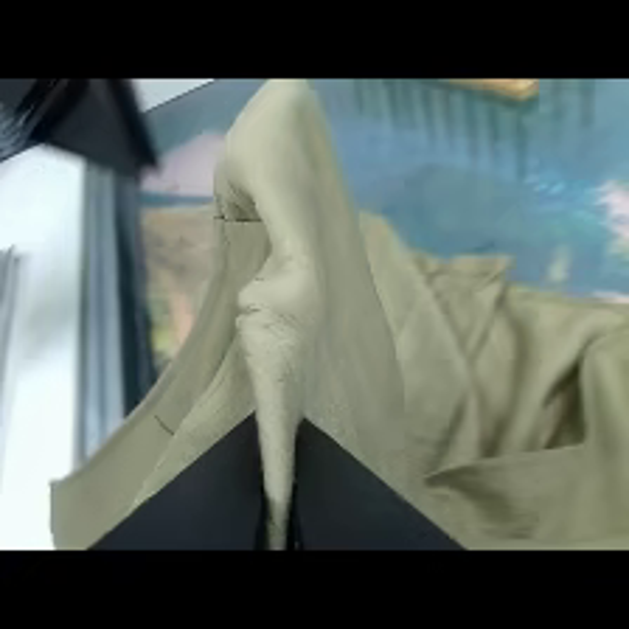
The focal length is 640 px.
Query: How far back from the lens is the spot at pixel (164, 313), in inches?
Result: 25.6 in
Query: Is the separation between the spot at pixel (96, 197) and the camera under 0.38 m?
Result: No
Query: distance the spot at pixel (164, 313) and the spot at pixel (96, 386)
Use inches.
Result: 4.0 in
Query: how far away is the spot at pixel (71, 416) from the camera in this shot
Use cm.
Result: 58.4 cm
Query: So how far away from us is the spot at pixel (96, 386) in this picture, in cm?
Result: 60.2 cm
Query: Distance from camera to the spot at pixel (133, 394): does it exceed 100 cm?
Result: No
